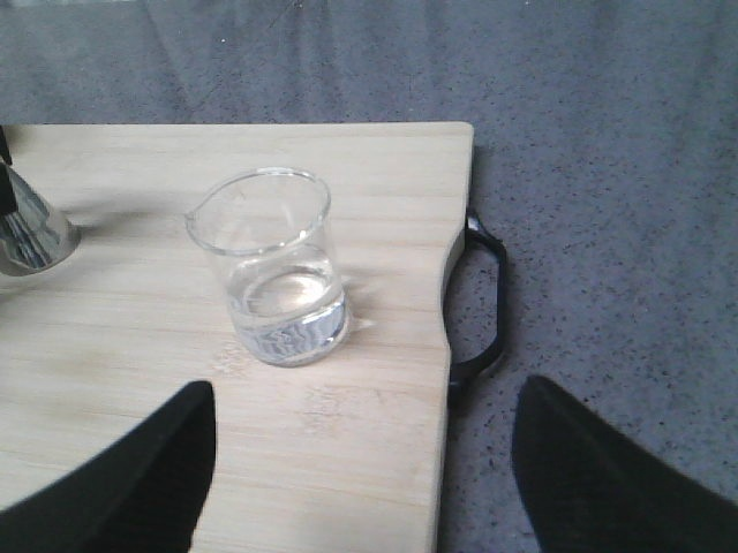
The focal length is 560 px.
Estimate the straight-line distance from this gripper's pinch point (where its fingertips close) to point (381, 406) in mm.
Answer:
82

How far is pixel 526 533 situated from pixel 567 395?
0.305 ft

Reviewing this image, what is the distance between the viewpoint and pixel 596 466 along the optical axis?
0.084m

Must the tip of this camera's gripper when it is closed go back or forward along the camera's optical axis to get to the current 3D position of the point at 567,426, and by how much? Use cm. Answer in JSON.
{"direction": "back", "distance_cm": 2.4}

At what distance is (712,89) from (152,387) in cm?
37.7

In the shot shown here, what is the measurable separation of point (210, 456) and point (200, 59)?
482 millimetres

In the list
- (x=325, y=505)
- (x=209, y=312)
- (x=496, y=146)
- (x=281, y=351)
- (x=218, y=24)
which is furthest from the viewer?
(x=218, y=24)

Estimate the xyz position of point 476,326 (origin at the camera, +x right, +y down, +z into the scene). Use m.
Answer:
(0.044, 0.027, 0.243)

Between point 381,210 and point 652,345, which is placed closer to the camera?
point 652,345

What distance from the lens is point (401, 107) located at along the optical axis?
0.404m

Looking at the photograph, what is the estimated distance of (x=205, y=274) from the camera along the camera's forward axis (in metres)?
0.263

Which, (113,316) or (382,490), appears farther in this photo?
(113,316)

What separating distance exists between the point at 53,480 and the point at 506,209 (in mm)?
234

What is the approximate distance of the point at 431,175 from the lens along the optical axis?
0.301 meters

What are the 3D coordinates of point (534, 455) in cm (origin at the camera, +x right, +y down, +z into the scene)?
(3.1, 3.6, 10.8)

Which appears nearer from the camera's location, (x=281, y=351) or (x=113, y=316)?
(x=281, y=351)

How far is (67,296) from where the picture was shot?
26.3cm

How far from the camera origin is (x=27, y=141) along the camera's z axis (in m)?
0.388

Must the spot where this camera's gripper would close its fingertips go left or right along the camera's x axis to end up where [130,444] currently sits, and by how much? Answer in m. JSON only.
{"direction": "left", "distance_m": 0.038}

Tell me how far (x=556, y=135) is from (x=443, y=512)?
0.248 metres

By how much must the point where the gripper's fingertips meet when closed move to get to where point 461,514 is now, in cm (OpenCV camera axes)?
(2.8, 4.9, 6.7)

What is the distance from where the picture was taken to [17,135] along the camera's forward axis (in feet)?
1.298

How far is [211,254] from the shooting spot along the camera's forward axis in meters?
0.181

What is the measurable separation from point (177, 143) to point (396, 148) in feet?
0.469

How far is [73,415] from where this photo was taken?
8.31 inches

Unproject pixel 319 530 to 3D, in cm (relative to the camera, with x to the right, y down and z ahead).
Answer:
(-1.6, 7.9, 16.8)

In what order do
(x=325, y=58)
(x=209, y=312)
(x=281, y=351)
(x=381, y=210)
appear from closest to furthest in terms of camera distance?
(x=281, y=351) < (x=209, y=312) < (x=381, y=210) < (x=325, y=58)
